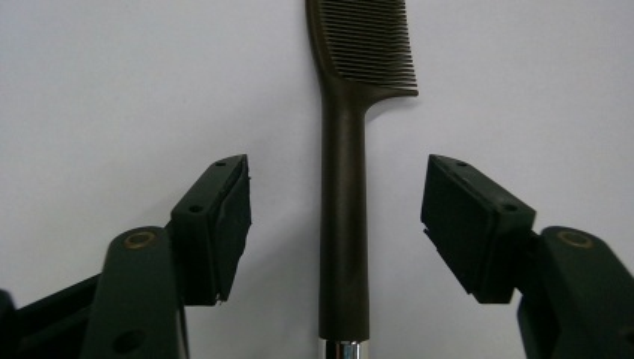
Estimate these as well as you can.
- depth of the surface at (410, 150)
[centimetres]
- About 15.4 centimetres.
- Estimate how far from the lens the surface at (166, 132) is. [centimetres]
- About 14.9 centimetres.
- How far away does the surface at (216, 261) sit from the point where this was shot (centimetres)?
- About 7.5 centimetres.
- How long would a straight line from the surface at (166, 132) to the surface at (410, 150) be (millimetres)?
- About 114 millimetres.
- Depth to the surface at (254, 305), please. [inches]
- About 5.3 inches.
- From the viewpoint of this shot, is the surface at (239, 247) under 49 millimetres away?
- No.
